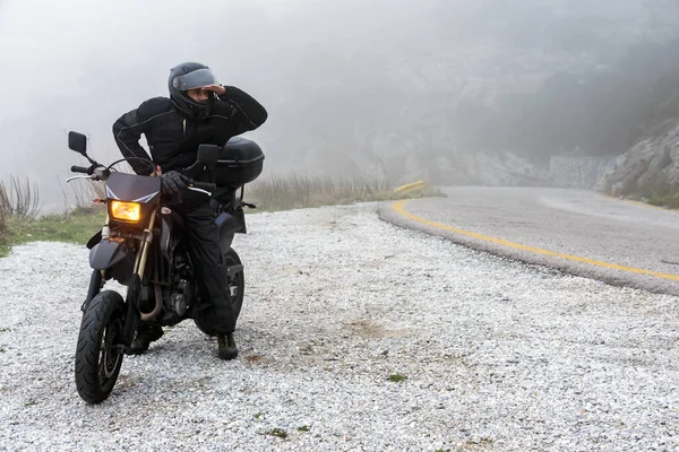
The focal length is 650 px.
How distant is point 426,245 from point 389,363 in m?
4.51

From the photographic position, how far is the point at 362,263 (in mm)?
7160

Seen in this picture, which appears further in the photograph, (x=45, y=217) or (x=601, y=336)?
(x=45, y=217)

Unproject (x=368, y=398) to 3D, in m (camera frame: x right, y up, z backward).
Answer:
(0.14, -0.85, -3.23)

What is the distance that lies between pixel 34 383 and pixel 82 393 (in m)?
0.57

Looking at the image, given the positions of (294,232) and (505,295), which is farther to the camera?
(294,232)

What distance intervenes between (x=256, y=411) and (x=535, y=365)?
1607 mm

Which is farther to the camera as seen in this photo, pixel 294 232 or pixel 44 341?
pixel 294 232

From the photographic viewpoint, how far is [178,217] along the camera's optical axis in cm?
383

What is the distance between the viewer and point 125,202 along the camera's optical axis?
133 inches

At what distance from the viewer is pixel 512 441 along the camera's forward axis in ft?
8.95

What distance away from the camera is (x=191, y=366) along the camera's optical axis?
378 centimetres

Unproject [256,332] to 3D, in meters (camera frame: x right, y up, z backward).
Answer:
(-0.58, -0.75, -4.59)

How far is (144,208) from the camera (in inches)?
134

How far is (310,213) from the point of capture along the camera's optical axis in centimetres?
1279

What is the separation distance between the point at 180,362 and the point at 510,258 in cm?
428

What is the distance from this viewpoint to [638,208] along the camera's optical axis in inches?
640

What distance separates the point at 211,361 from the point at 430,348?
1.35 metres

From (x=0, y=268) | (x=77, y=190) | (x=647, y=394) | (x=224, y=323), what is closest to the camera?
(x=647, y=394)

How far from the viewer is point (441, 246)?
317 inches

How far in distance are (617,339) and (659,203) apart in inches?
638

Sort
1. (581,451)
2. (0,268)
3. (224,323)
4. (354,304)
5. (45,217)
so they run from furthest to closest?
(45,217) > (0,268) > (354,304) > (224,323) > (581,451)

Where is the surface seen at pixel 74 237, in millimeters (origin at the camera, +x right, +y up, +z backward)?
(-3797, -170, -9352)
